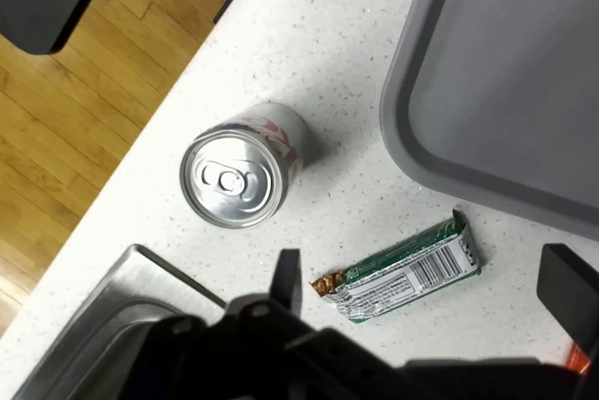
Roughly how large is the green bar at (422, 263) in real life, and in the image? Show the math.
Physical span: about 12.0 cm
Opposite edges: (336, 307), (473, 237)
Span in the image = sqrt((473 - 336)^2 + (307 - 237)^2) = 154 px
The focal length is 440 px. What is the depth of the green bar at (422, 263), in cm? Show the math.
Distance from the camera = focal length * physical span / span in the image = 440 * 12.0 / 154 = 34.3 cm
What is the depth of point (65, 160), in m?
1.307
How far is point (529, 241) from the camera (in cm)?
33.8
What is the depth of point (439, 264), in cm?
32.5
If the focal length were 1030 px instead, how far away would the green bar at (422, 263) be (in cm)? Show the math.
Distance from the camera = focal length * physical span / span in the image = 1030 * 12.0 / 154 = 80.3 cm
